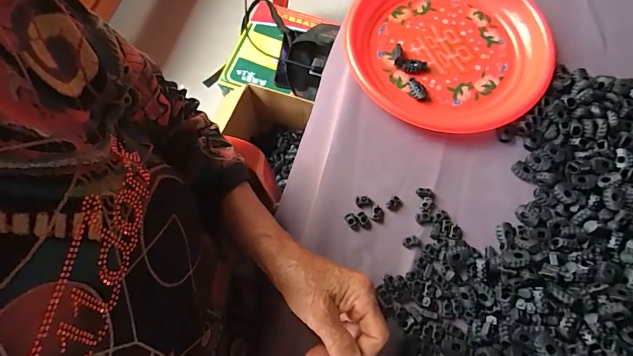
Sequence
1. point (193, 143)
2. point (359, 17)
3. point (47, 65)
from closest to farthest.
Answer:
point (47, 65), point (193, 143), point (359, 17)

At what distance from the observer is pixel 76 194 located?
182 millimetres

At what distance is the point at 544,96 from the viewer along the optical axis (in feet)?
1.357

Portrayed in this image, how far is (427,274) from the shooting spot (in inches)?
14.56

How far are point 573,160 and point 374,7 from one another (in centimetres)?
28.0

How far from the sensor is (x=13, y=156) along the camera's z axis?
156 millimetres

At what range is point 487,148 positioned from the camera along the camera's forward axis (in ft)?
1.364

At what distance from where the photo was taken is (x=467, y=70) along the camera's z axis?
0.444 metres

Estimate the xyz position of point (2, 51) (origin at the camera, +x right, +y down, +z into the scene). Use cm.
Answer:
(-14.4, -5.8, 16.7)

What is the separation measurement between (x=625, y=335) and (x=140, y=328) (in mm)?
368

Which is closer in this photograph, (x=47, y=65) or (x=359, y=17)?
(x=47, y=65)

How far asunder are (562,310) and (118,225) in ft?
1.133

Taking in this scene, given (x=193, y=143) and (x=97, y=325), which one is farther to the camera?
(x=193, y=143)

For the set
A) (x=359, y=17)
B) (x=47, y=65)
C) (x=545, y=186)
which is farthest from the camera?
(x=359, y=17)

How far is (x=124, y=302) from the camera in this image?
207mm

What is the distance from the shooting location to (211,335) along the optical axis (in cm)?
30.7

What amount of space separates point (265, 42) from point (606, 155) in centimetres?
80.7

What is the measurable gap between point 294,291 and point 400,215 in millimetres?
144

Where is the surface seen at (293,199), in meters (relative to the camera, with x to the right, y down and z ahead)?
(-0.026, 0.024, 0.425)

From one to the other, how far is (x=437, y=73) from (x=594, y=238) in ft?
0.743

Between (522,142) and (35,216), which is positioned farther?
(522,142)

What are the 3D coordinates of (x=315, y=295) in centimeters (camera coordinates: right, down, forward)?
(-0.1, 9.0, 29.5)

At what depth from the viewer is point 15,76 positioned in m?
0.170
